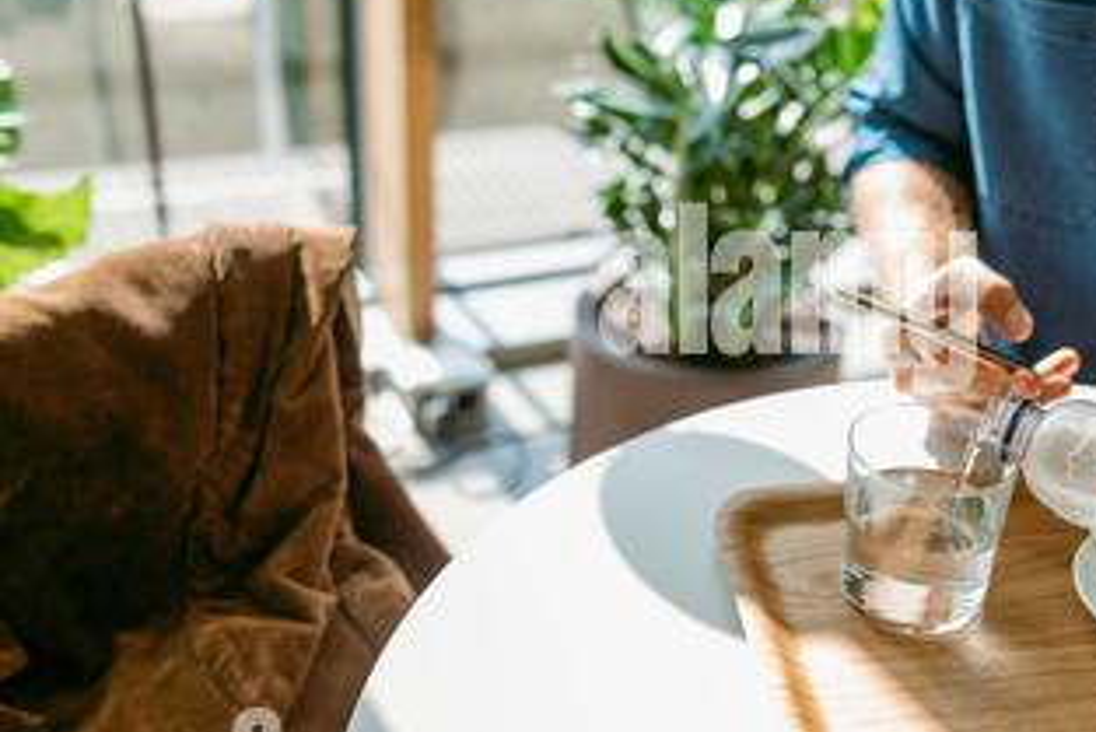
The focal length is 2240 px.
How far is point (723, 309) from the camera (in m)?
1.788
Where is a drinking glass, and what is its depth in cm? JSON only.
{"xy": [922, 520], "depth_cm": 102.9}
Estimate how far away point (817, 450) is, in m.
1.151
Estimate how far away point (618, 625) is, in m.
1.008
